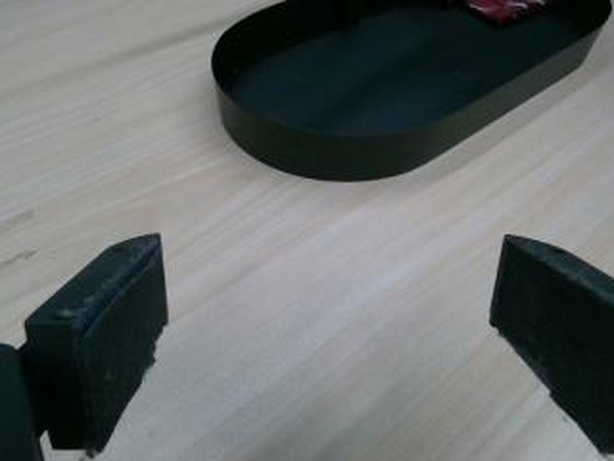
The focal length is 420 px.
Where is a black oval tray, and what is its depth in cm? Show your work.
Location: (357, 89)
Edge pixels: (219, 90), (542, 90)
Apparent size = 542 - 219 = 323 px
Physical size ≈ 20.4 cm
Distance from the camera = focal length * physical size / apparent size = 420 * 20.4 / 323 = 26.5 cm
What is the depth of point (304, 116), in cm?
25.3
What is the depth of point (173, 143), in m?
0.244
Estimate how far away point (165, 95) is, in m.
0.276
